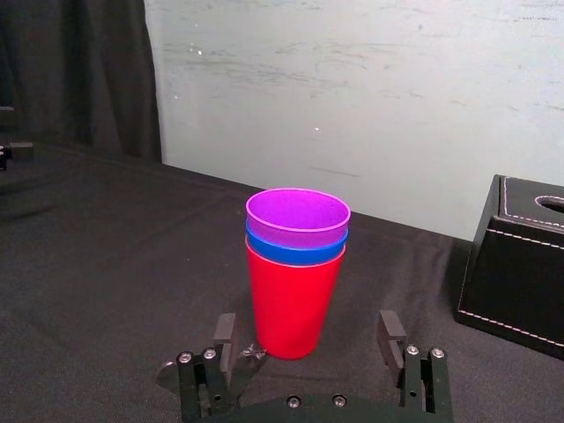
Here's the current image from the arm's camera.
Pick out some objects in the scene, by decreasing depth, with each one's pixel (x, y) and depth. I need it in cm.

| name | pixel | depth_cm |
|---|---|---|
| black leather tissue box | [513, 287] | 24.9 |
| purple cup | [287, 217] | 23.8 |
| red cup | [291, 303] | 20.7 |
| blue cup | [268, 250] | 19.4 |

